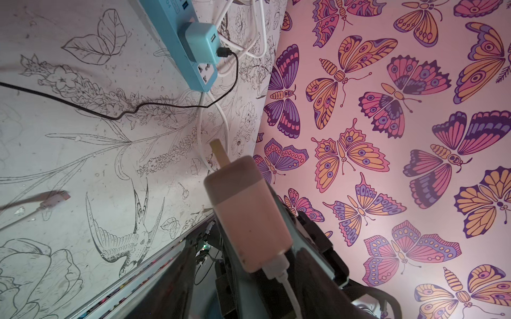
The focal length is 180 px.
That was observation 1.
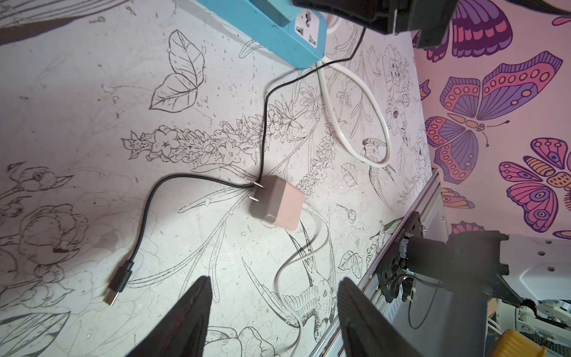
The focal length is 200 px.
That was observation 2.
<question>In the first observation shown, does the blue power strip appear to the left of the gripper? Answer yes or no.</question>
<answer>Yes.</answer>
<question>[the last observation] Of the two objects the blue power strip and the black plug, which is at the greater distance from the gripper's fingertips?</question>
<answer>The blue power strip.</answer>
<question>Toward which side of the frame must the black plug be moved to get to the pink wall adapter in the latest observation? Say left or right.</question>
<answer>Right.</answer>
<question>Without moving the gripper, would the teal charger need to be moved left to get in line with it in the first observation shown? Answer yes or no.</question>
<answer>No.</answer>
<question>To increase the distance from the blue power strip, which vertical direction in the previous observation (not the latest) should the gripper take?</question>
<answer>Down.</answer>
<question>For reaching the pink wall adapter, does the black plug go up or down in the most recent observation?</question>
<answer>Up.</answer>
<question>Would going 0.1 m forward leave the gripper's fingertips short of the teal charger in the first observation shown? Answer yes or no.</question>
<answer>Yes.</answer>
